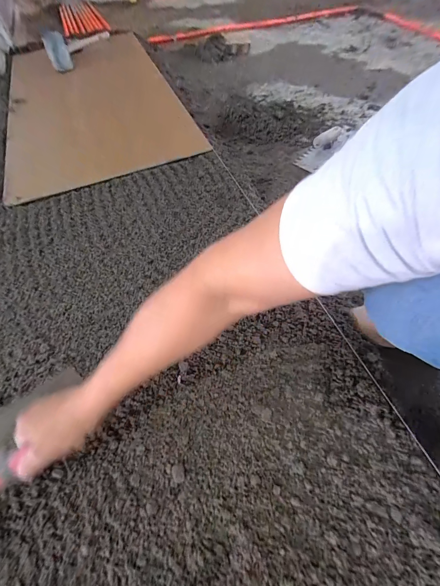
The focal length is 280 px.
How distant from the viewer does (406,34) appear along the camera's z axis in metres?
1.41

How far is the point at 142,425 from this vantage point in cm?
43.3

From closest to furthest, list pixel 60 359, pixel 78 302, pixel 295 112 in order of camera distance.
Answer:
1. pixel 60 359
2. pixel 78 302
3. pixel 295 112

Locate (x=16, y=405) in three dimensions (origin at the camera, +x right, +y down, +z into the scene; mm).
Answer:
(-317, 175, 438)

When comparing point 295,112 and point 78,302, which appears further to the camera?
point 295,112

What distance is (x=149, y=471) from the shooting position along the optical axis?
1.329 feet

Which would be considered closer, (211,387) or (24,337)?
(211,387)

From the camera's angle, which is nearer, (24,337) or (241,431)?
(241,431)

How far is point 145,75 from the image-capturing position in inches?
45.42

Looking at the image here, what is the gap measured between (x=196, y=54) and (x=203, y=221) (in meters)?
1.10

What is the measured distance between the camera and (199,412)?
0.44 meters

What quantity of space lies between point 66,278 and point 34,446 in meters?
0.37

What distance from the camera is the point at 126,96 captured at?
126.0 centimetres

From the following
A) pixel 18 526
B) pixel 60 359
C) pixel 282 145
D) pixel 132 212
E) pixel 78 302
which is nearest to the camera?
pixel 18 526

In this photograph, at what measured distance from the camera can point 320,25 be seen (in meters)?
1.47

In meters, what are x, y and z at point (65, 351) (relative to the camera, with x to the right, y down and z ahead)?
(-0.282, 0.107, 0.510)

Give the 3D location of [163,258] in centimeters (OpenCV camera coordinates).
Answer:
(-12.4, -7.6, 61.6)

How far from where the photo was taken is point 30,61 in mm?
1130

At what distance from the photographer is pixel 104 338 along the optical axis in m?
0.52

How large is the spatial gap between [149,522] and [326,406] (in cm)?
29.9

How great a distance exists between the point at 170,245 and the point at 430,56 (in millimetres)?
1547

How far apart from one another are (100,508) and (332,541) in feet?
1.01

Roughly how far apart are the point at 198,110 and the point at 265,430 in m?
1.10
